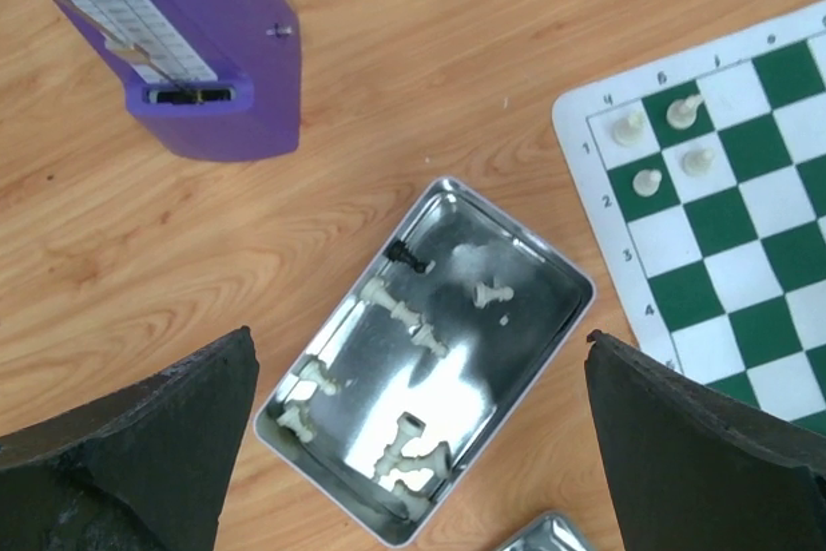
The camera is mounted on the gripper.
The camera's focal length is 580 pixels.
<question>Can you tell how far the metal tin at (452, 383) is from the camera? Tell me briefly.</question>
<answer>Looks like 373 mm.</answer>
<question>The board at (795, 260): still ahead of the fingertips after they advance 350 mm in the direction they face?</question>
<answer>Nope</answer>
<question>Give the horizontal offset in the image from the fingertips to the board at (795, 260). Tell me briefly.</question>
<answer>Roughly 231 mm to the right for the board at (795, 260).</answer>
